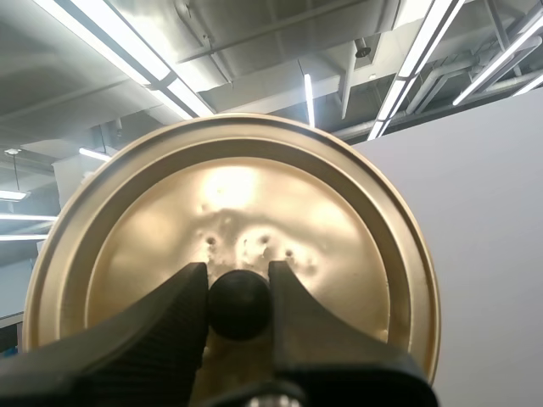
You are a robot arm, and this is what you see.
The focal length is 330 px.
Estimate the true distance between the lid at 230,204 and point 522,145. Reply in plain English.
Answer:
distance from the lid at 230,204 to point 522,145 is roughly 51.8 centimeters
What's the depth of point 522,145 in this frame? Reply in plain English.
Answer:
In camera coordinates, point 522,145 has a depth of 48.4 centimeters.
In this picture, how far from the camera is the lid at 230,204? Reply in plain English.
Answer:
The lid at 230,204 appears at a camera distance of 14.7 centimeters.
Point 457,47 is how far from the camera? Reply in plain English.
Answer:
The camera is separated from point 457,47 by 349.5 centimeters.
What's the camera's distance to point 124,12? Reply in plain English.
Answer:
By my estimate, point 124,12 is 184.3 centimeters from the camera.
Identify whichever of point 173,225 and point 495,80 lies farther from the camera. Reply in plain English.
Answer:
Ranking point 173,225 and point 495,80 by depth, the farther comes out as point 495,80.
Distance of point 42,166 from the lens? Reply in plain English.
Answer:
The z-distance from the camera to point 42,166 is 379.2 centimeters.
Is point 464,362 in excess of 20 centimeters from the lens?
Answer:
Yes
